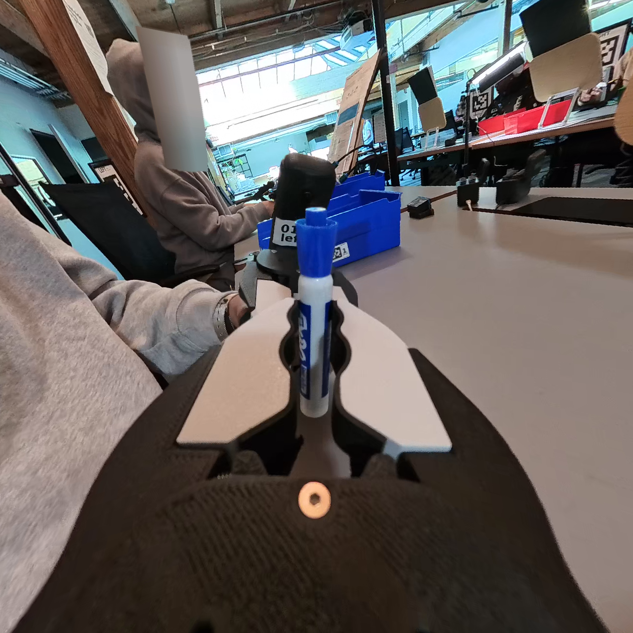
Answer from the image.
**How far into the scene is point column 455, row 328, counting from the camera?
[1] 45.7 centimetres
[2] 70.9 centimetres
[3] 29.5 centimetres
[4] 110.0 centimetres**
3

**From the camera, how far is point column 570, row 534?
[1] 13.7 centimetres
[2] 3.6 centimetres
[3] 7.0 centimetres**
1

**Could you estimate how far point column 516, row 267 is from the camera?
[1] 21.3 centimetres
[2] 63.2 centimetres
[3] 108.9 centimetres
[4] 36.7 centimetres**
4

**Which one is less deep in the scene, point column 616, row 174 or point column 4, row 29?
[1] point column 4, row 29
[2] point column 616, row 174**
2

**What's the depth to point column 2, row 438?
[1] 9.8 centimetres
[2] 21.0 centimetres
[3] 44.6 centimetres**
2

**Could you estimate how far point column 615, row 354 is from the camera?
[1] 31.5 centimetres
[2] 14.8 centimetres
[3] 21.6 centimetres**
3

